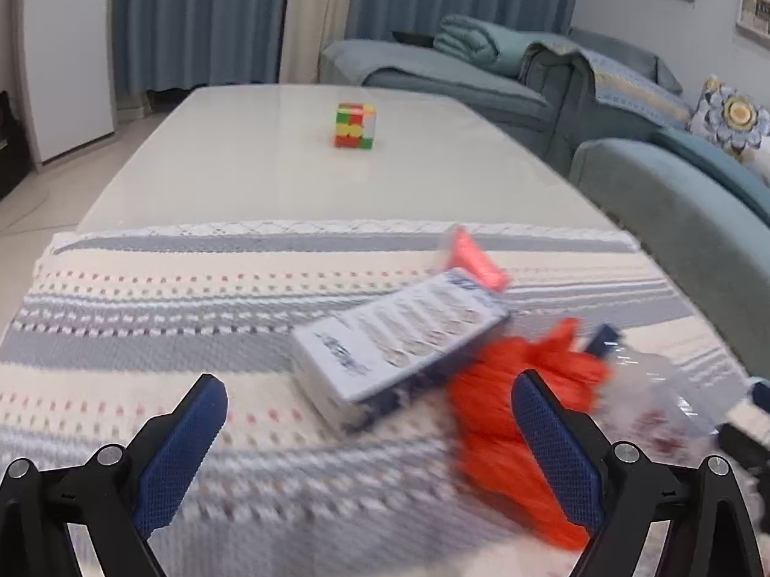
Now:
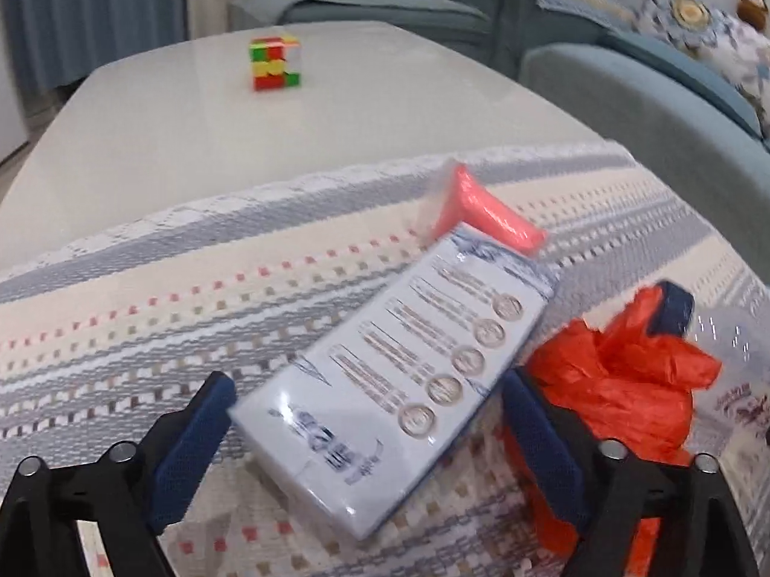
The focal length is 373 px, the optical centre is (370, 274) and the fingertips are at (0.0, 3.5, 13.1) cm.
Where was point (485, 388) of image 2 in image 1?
[442, 353]
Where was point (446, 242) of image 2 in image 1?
[441, 275]
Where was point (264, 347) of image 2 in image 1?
[314, 316]
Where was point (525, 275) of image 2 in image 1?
[489, 302]
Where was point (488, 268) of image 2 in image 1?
[464, 293]
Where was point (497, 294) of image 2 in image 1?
[465, 308]
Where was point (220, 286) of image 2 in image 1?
[290, 277]
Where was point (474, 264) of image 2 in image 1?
[455, 289]
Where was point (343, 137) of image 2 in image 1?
[396, 197]
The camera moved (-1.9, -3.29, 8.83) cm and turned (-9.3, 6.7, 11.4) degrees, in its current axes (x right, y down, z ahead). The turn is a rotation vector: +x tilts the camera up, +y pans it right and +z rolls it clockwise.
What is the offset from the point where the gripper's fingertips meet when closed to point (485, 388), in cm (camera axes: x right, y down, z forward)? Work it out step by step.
In image 1: (442, 353)
Lens distortion: small
With the camera's turn undone = (442, 353) rotated by (9.3, -6.7, -11.4) degrees = (405, 280)
Parallax in y = 280 − 388 = -108 px
Pixels from centre = 280 − 274 = 6 px
Depth = (focal length × move down − pixels from centre × move ahead) ÷ parallax = (373 × (-3.29) − 6 × 8.83) ÷ (-108) = (-1227.17 − 52.98) ÷ (-108) = -1280.15 ÷ (-108) = 11.9 cm
Right of the camera ≈ 3.9 cm
Down from the camera ≈ 3.9 cm
From the fingertips = (right, down, depth) − fingertips = (3.9, 3.9, 11.9) − (0.0, 3.5, 13.1) = (3.9, 0.4, -1.2) cm
Would the fingertips close on that exact spot? maybe
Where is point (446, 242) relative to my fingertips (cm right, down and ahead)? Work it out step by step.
In image 1: (441, 275)
Lens distortion: small
With the camera's turn undone = (441, 275) rotated by (9.3, -6.7, -11.4) degrees = (390, 205)
Parallax in x = 390 − 446 = -56 px
Pixels from centre = 390 − 370 = 20 px
Depth = (focal length × move right − pixels from centre × move ahead) ÷ parallax = (373 × (-1.9) − 20 × 8.83) ÷ (-56) = (-708.7 − 176.6) ÷ (-56) = -885.3 ÷ (-56) = 15.8 cm
Right of the camera = (x − centre x) × depth ÷ focal length = (446 − 370) × 15.8 ÷ 373 = 3.2 cm
Down from the camera = (y − centre y) × depth ÷ focal length = (242 − 274) × 15.8 ÷ 373 = -1.4 cm
From the fingertips = (right, down, depth) − fingertips = (3.2, -1.4, 15.8) − (0.0, 3.5, 13.1) = (3.2, -4.9, 2.7) cm
Would the fingertips close on that exact spot? no
